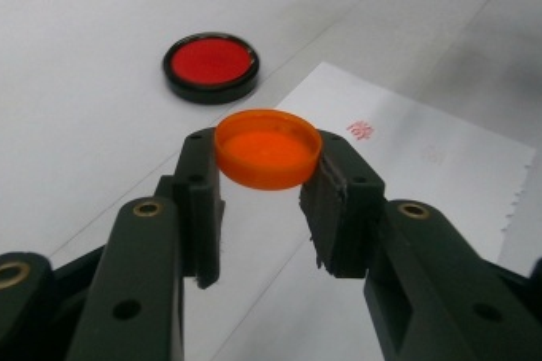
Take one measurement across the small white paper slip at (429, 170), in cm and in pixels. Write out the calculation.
Physical size ≈ 14.9 cm
Opposite edges: (277, 107), (513, 205)
Size in the image = sqrt((513 - 277)^2 + (205 - 107)^2) = 256 px
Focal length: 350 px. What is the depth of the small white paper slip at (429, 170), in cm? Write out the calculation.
Depth = focal length * physical size / size in the image = 350 * 14.9 / 256 = 20.4 cm
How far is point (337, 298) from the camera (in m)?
0.159
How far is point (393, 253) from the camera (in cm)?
6.8
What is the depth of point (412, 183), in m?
0.197
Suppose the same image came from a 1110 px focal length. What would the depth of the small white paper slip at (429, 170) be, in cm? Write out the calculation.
Depth = focal length * physical size / size in the image = 1110 * 14.9 / 256 = 64.6 cm
